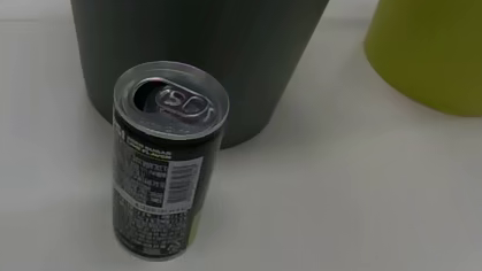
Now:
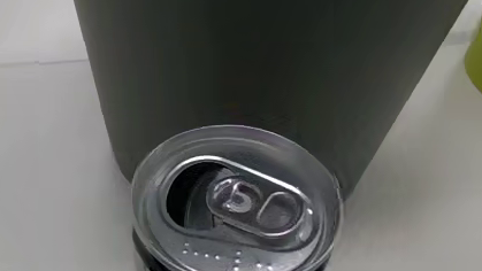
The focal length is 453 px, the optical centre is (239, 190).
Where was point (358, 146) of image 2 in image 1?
[260, 91]
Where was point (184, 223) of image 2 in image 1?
[143, 110]
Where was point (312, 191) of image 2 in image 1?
[213, 96]
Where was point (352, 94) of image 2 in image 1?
[251, 53]
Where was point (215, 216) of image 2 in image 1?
[160, 107]
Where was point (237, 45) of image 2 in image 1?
[177, 15]
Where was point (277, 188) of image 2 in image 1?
[194, 95]
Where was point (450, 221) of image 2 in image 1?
[330, 153]
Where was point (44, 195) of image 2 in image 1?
[35, 120]
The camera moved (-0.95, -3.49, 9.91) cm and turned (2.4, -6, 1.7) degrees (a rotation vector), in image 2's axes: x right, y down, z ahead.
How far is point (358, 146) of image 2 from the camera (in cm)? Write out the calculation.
In image 1: (260, 91)
Lens distortion: small
Corrected for the turn = (260, 91) rotated by (-2.4, 6, -1.7) degrees = (305, 109)
Disparity in x = 305 - 358 = -53 px
Pixels from centre = 305 - 239 = 66 px
Depth = (focal length * move right - pixels from centre * move ahead) / disparity = (453 * (-0.95) - 66 * 9.91) / (-53) = (-430.35 - 654.06) / (-53) = -1084.41 / (-53) = 20.5 cm
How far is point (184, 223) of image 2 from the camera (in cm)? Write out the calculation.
In image 1: (143, 110)
Lens distortion: small
Corrected for the turn = (143, 110) rotated by (-2.4, 6, -1.7) degrees = (190, 133)
Disparity in y = 133 - 223 = -90 px
Pixels from centre = 133 - 190 = -57 px
Depth = (focal length * move down - pixels from centre * move ahead) / disparity = (453 * (-3.49) - (-57) * 9.91) / (-90) = (-1580.97 - (-564.87)) / (-90) = -1016.1 / (-90) = 11.3 cm
